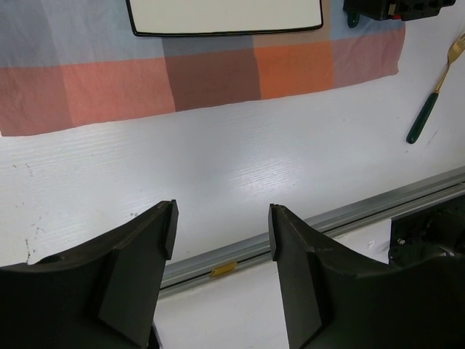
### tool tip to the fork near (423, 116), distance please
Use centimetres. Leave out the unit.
43.7

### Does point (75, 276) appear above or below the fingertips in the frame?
Below

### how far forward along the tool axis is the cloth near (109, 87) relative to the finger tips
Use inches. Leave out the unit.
6.9

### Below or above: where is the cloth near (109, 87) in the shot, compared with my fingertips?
Above

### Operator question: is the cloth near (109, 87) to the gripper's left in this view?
Yes

